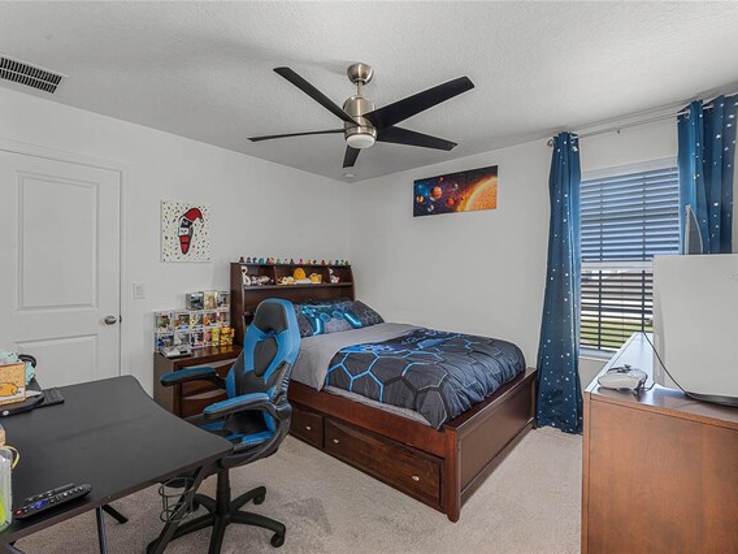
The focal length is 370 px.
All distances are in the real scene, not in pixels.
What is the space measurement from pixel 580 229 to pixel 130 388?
3396 mm

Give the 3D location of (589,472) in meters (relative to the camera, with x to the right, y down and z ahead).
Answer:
(0.79, 0.71, 1.36)

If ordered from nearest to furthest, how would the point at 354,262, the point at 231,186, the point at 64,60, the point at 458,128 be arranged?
1. the point at 64,60
2. the point at 458,128
3. the point at 231,186
4. the point at 354,262

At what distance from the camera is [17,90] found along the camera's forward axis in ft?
8.07

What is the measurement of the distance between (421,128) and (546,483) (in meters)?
2.76

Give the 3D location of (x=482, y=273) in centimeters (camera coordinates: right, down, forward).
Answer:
(115, -3, 378)

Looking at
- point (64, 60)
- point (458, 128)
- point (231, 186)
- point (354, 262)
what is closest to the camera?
point (64, 60)

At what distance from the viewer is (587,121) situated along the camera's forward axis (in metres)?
3.01

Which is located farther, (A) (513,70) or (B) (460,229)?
(B) (460,229)

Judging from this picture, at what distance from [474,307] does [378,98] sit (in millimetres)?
2253

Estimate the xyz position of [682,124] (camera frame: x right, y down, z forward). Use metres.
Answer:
(2.20, -1.07, 2.65)

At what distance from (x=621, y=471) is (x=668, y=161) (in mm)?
2585

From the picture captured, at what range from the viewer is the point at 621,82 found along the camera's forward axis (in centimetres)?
239

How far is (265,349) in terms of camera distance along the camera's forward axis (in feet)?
6.98

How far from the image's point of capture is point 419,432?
2210mm

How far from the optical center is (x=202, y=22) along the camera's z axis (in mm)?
1807

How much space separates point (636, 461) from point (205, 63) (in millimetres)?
2789

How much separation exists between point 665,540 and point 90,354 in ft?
11.7

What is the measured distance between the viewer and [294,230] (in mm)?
4341

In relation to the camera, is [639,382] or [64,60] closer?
[639,382]

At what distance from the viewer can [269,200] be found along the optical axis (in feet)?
13.4

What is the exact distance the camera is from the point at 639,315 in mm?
3047
